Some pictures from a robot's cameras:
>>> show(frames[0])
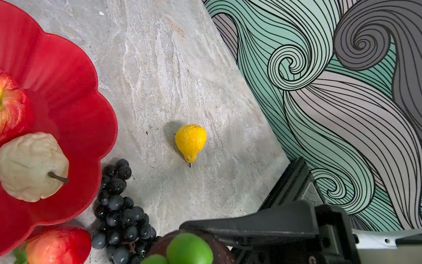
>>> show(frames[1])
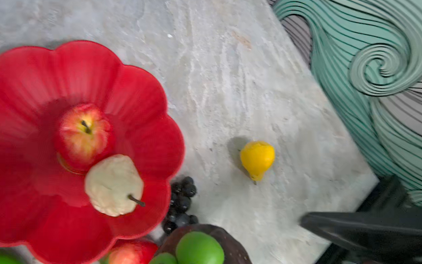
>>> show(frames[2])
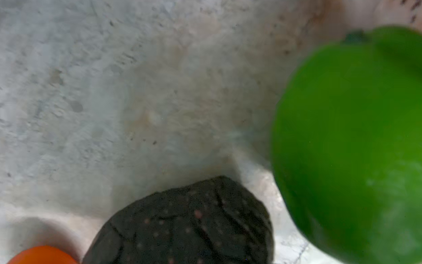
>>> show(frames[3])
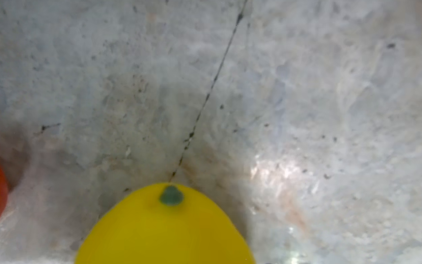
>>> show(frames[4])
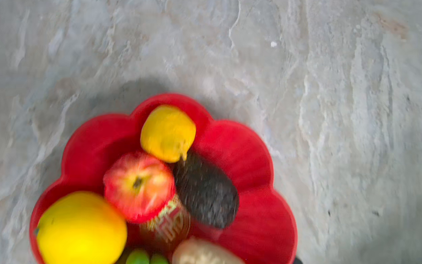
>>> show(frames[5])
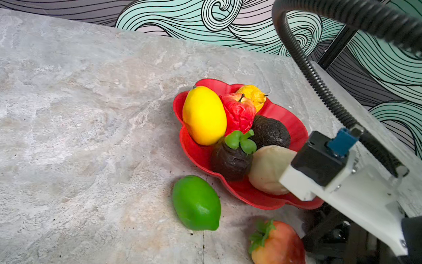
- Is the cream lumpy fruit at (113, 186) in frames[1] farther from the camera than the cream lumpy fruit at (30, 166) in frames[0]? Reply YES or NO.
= YES
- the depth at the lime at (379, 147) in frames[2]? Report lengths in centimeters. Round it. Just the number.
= 6
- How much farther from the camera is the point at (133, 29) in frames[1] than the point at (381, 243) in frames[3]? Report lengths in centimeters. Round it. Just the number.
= 27
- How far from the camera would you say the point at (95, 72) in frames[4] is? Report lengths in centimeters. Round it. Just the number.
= 27
